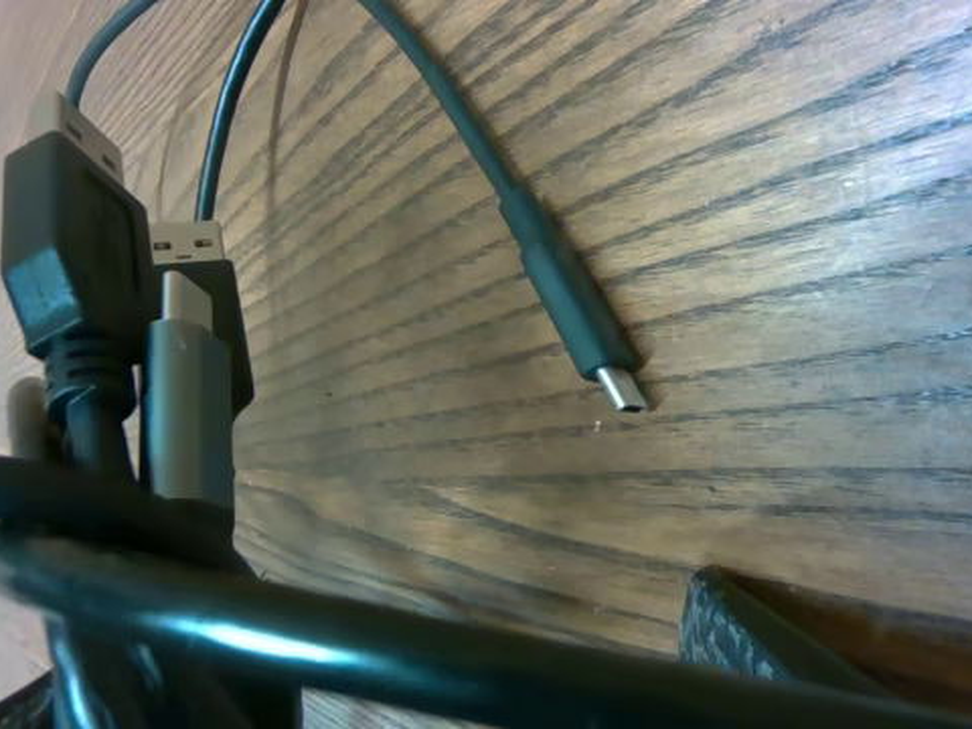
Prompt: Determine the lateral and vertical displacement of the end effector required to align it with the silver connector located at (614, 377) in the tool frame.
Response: Right by 2.2 cm and up by 2.6 cm.

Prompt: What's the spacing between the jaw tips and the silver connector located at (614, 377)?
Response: 4.0 cm.

